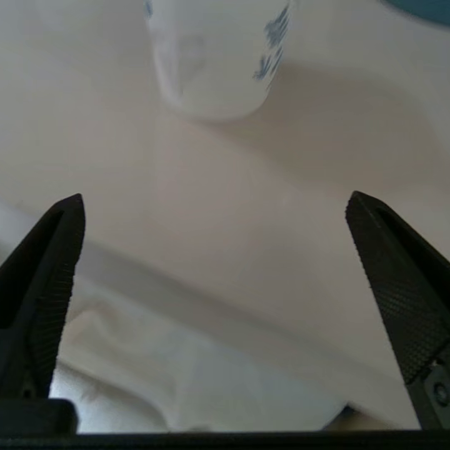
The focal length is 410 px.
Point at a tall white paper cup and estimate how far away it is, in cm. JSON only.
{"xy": [217, 36], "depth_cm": 14.4}
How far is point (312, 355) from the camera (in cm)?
15.6
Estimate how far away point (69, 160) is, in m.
0.190
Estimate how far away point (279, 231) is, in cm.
16.8
